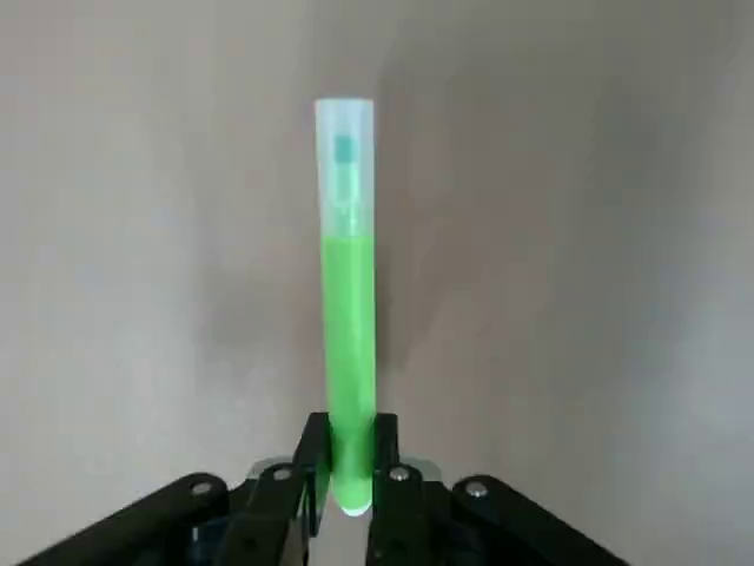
Prompt: Measure longest side of the bright green pen. Answer in a sentence.
Response: Lengthwise, the bright green pen comes in at around 4.8 inches.

Prompt: Estimate the bright green pen's real width, not how big it looks in the image. Tell me briefly.
Response: In reality, the bright green pen is 0.6 inches wide.

Prompt: Distance of the bright green pen from the lens? Answer in a sentence.
Response: The camera's distance to the bright green pen comes out to 5.0 inches.

